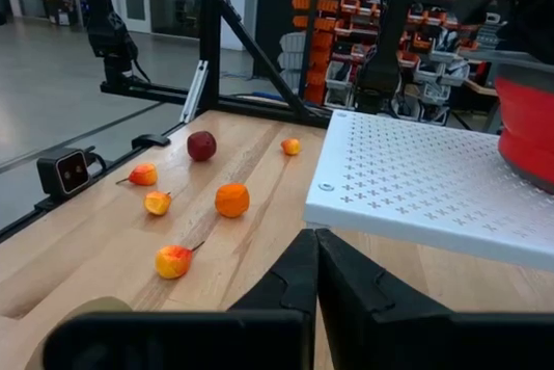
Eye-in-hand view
how far left-right is the red apple relative to the hand
Give it in inches.

left by 5.3 inches

How far is the red apple beyond where the jaws currently end, along the gripper axis, in inches?

about 16.5 inches

Are my finger tips less than 6 inches off from the small orange fruit at pixel (231,200)? Write 1 for yes and 0 for no.

0

